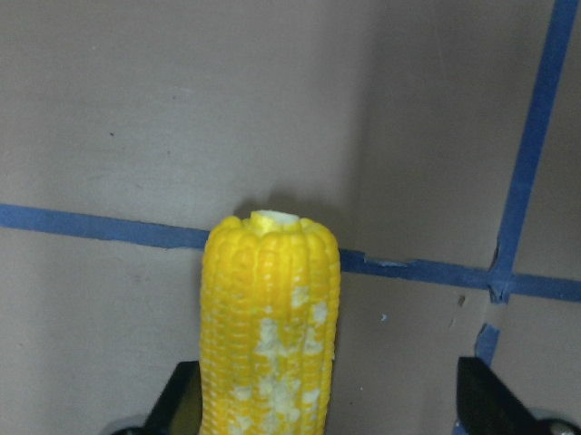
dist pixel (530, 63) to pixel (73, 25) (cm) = 18.0
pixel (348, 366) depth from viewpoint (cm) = 19.2
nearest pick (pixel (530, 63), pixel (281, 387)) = pixel (281, 387)
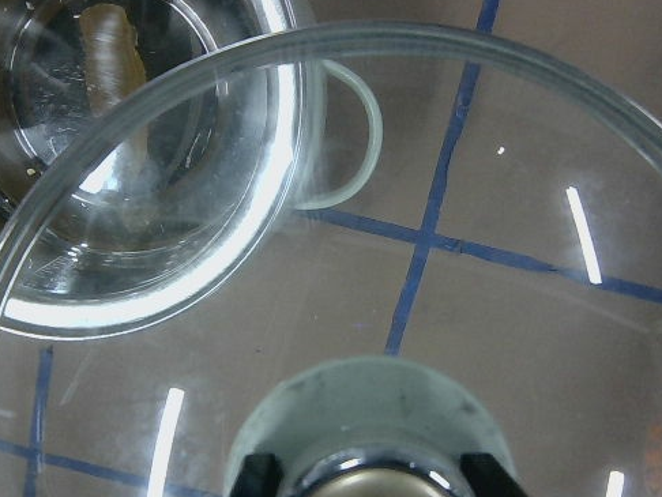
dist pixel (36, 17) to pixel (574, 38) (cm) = 32.6
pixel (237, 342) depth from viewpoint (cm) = 45.4
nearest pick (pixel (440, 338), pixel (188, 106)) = pixel (188, 106)
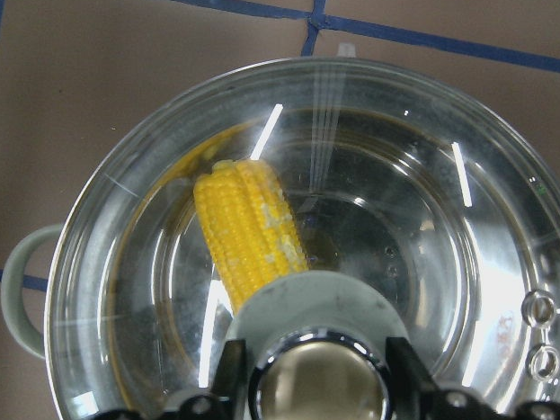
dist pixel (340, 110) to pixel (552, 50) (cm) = 20.9
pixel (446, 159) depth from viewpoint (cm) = 20.6
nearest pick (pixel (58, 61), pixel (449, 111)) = pixel (449, 111)
